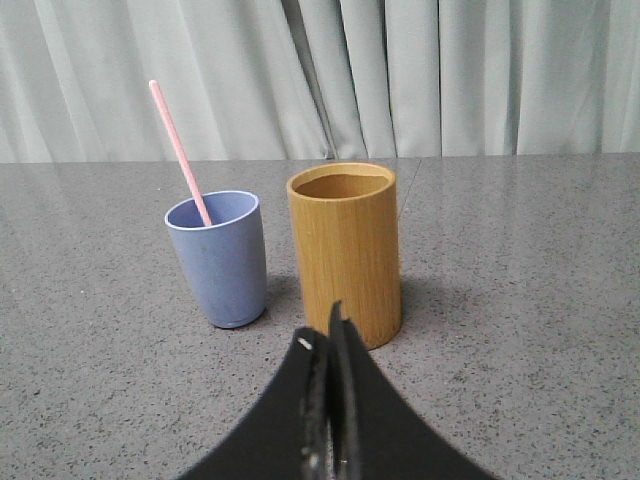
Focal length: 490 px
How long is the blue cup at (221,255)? 0.122 meters.
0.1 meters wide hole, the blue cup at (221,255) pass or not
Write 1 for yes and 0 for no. 1
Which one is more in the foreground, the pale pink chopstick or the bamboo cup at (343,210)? The bamboo cup.
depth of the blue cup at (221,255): 0.391 meters.
